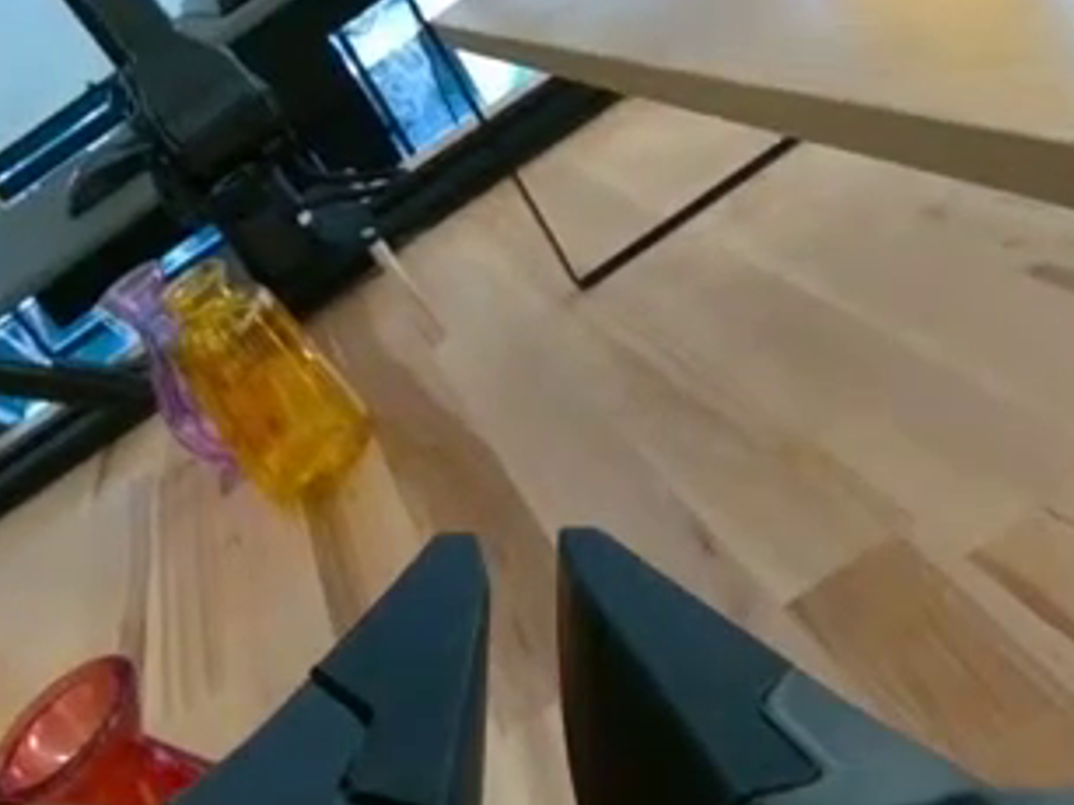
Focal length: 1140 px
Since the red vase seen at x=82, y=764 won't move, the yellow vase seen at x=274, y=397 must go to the left in the image to meet it.
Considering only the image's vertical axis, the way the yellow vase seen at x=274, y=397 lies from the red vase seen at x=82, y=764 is up.
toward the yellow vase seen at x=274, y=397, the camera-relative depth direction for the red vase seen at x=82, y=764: farther
